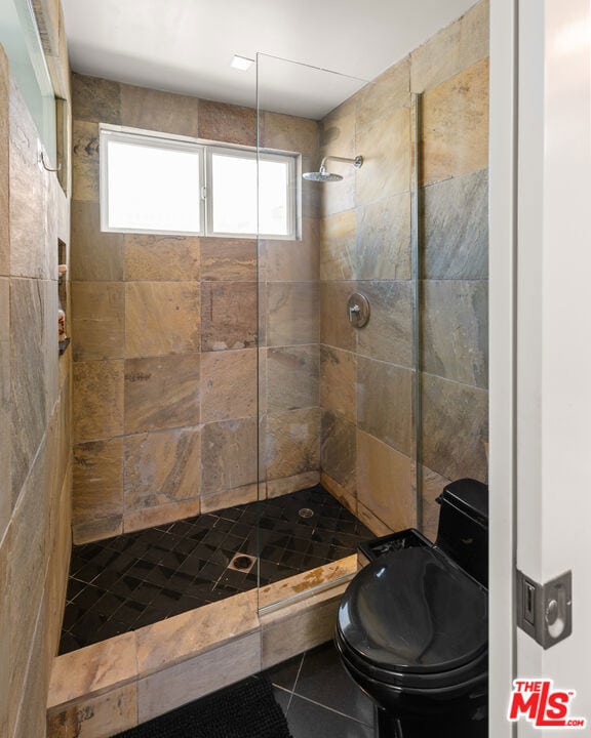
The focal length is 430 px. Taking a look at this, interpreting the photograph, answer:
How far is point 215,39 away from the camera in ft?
6.27

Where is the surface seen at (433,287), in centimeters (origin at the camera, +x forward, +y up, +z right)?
(192, 37, 62)

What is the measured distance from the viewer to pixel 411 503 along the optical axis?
2051 mm

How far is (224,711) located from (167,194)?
2524 mm

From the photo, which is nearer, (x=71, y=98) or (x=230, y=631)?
(x=230, y=631)

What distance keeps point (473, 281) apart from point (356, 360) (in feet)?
2.60

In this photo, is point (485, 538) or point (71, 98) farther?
point (71, 98)

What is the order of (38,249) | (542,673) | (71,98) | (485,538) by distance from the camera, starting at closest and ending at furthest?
(542,673) < (38,249) < (485,538) < (71,98)

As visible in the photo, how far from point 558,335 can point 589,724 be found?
22.1 inches

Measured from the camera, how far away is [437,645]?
1136mm

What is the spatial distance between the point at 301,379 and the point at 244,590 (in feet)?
3.52

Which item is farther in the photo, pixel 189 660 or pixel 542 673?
pixel 189 660

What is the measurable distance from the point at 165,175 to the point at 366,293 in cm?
141

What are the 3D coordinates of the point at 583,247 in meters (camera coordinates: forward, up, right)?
(0.51, 0.14, 0.34)

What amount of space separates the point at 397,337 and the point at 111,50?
1.91 metres

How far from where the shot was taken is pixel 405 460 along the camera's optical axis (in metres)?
2.08

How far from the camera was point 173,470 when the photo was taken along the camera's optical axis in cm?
256

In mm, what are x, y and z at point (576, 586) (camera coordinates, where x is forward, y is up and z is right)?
(546, -279, 359)

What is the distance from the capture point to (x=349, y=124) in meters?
2.24

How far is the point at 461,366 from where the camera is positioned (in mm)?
1790

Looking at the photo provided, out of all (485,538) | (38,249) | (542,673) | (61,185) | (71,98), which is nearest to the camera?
(542,673)

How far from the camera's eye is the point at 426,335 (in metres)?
1.97

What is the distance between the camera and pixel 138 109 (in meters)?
2.34
